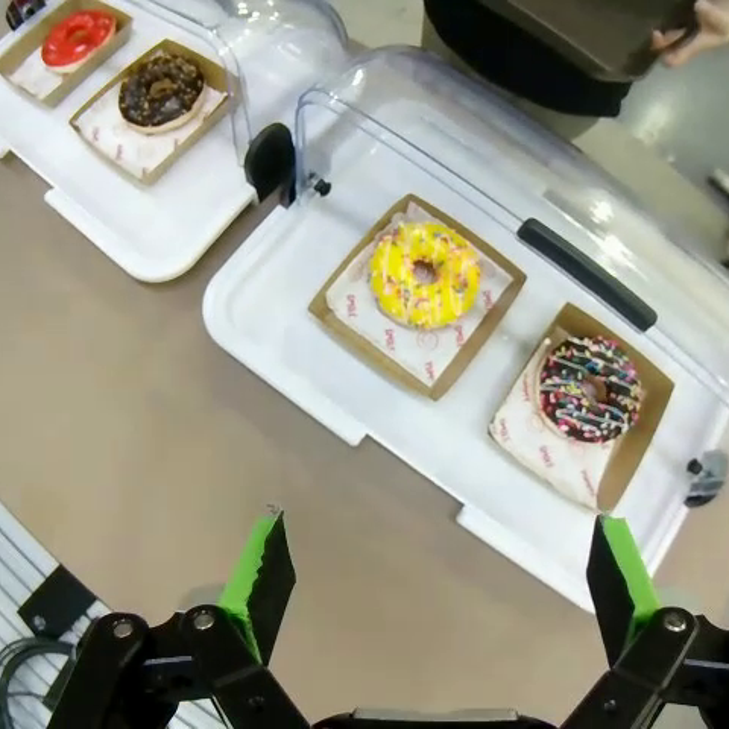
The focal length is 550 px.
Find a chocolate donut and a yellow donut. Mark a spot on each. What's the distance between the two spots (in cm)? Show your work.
Chocolate donut: pixel (590, 391), depth ≈ 45.3 cm
Yellow donut: pixel (426, 272), depth ≈ 47.0 cm
Offset across the image ≈ 17.3 cm
Depth offset = 47.0 - 45.3 = 1.7 cm
Straight-line distance = √(offset across the image² + depth offset²) = √(17.3² + 1.7²) = 17.4 cm
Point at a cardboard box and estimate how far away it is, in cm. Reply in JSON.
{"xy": [169, 46], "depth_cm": 46.8}
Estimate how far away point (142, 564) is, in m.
0.404
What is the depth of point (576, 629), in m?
0.444
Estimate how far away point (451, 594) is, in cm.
43.6
